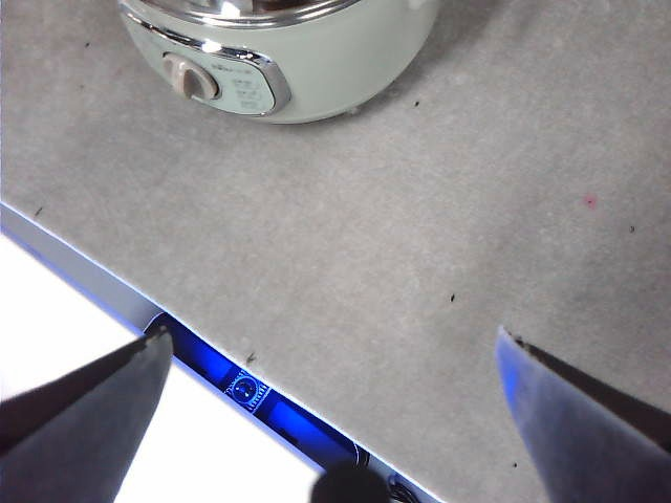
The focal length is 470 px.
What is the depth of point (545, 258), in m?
0.37
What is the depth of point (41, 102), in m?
0.42
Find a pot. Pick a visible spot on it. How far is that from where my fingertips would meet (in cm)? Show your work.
Where the fingertips would meet: pixel (347, 363), depth ≈ 12.3 cm
Pot: pixel (305, 73), depth ≈ 31.7 cm
Forward = object depth - fingertip depth = 31.7 - 12.3 = 19.4 cm
Right of the fingertips ≈ -2.7 cm
Down from the fingertips ≈ -14.8 cm
Total distance = sqrt(forward^2 + right^2 + down^2) = sqrt(19.4^2 + (-2.7)^2 + (-14.8)^2) = 24.5 cm
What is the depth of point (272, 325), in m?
0.37
